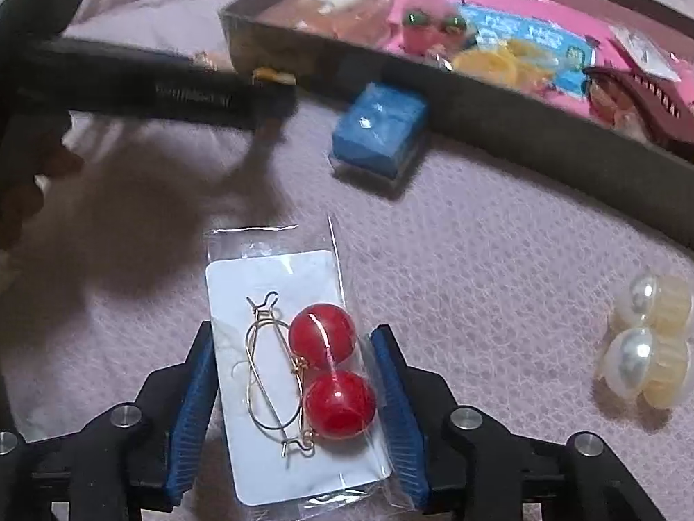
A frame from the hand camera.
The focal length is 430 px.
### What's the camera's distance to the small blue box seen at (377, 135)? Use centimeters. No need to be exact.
17 cm

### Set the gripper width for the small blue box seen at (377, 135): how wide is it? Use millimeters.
33 mm

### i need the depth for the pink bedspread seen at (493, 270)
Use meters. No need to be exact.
0.15 m

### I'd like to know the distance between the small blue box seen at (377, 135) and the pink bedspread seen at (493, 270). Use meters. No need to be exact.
0.07 m

